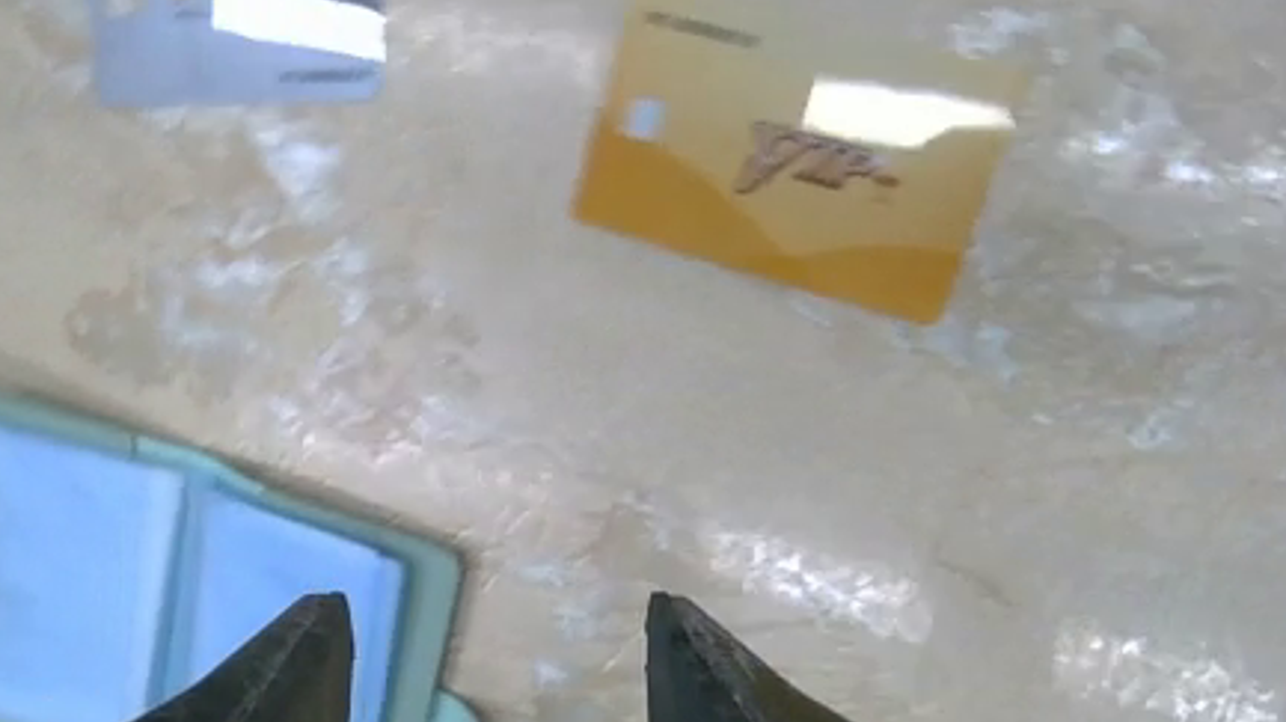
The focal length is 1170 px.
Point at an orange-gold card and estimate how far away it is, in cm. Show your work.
Location: (821, 164)
Opposite edges: (608, 90), (981, 200)
Apparent size = √((981 - 608)² + (200 - 90)²) = 389 px
Physical size ≈ 8.4 cm
Distance from the camera = focal length · physical size / apparent size = 1170 · 8.4 / 389 = 25.3 cm
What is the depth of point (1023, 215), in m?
0.238
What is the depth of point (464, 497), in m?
0.297
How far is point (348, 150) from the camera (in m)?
0.287
